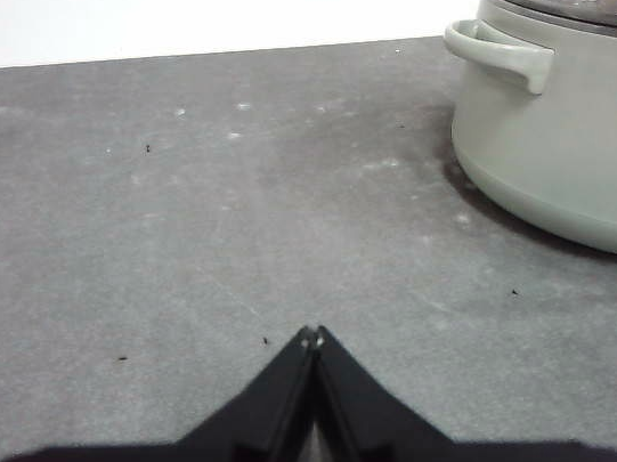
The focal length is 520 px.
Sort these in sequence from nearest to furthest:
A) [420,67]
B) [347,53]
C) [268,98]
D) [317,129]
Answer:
[317,129]
[268,98]
[420,67]
[347,53]

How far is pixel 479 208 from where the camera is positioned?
1.224 feet

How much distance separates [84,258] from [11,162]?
0.17m

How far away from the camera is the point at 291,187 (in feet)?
1.32

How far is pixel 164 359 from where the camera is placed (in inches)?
10.31

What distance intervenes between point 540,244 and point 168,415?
248 millimetres

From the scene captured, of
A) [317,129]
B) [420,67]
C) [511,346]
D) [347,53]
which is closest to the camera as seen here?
[511,346]

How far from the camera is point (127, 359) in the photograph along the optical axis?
26.2cm

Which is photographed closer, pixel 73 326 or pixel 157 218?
pixel 73 326

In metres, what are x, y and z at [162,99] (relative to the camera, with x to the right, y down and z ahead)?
(-0.155, -0.139, 0.555)

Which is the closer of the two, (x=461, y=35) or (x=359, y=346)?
(x=359, y=346)

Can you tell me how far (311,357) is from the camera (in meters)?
0.11

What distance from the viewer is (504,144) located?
320 millimetres

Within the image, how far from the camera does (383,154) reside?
1.458ft

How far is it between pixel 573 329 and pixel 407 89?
0.36 metres

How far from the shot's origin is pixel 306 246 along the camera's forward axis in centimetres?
33.8

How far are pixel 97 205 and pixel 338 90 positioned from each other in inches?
11.89

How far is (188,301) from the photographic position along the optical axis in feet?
0.97

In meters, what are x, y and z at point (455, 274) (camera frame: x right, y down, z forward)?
(0.089, 0.026, 0.313)

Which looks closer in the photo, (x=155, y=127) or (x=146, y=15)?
(x=155, y=127)

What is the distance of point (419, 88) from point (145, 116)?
0.29 meters

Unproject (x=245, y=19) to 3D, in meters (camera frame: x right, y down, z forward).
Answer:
(-0.083, -0.278, 0.690)

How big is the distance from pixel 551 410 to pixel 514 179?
5.66 inches
